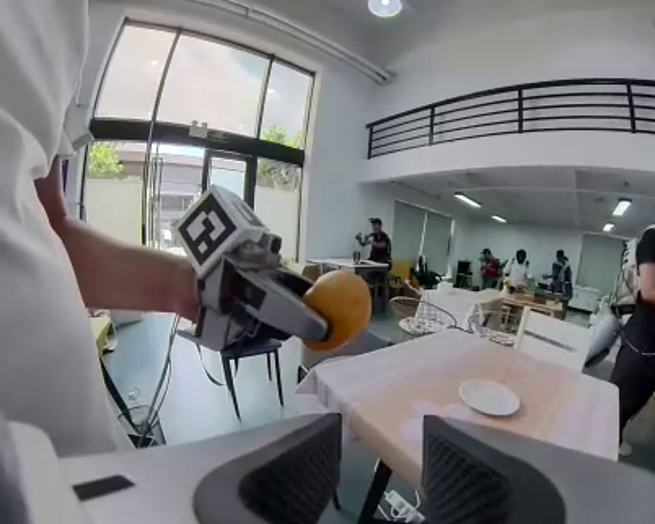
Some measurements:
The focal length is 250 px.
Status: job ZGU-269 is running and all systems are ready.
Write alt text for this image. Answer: A gripper holds an orange beside a covered table in a spacious room with people in the background.
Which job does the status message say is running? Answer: The job that is running is ZGU-269.
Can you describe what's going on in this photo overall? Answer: In a bright, high-ceilinged room with tall windows, someone is using a hand-held gripper to hold a piece of fruit near a table covered with a pale cloth. Several other people are standing further back among tables and chairs. A balcony with a black railing runs above them.
From the viewpoint of this shot, is the orange near (341, 308) under 0.42 feet away? Answer: no
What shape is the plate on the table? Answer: Round and flat
Which of the two, the surface at (362, 225) or the surface at (238, 425), is further from the camera? Answer: the surface at (362, 225)
